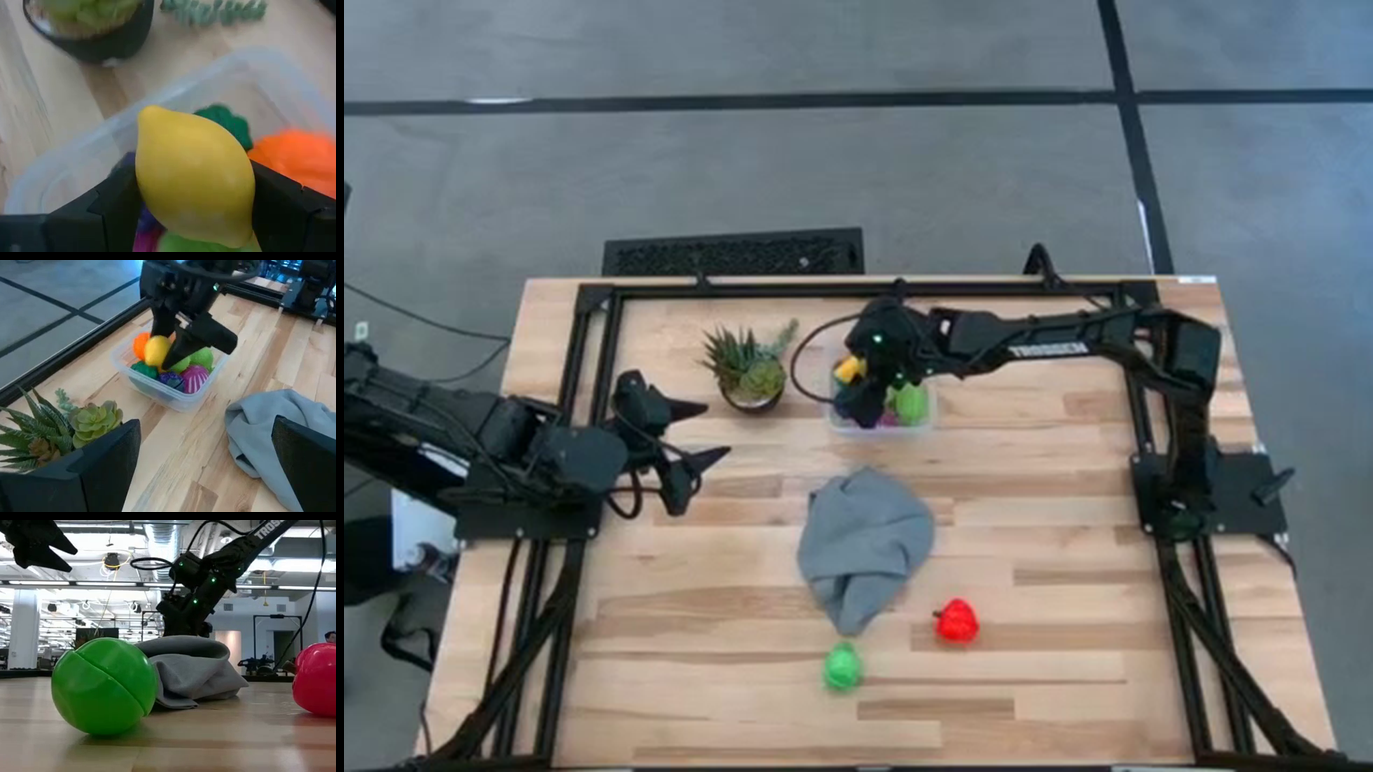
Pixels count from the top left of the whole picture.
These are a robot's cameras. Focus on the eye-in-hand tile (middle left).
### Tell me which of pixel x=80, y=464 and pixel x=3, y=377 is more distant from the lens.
Pixel x=3, y=377.

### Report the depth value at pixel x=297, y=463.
8.2 cm.

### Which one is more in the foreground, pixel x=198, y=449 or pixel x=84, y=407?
Pixel x=84, y=407.

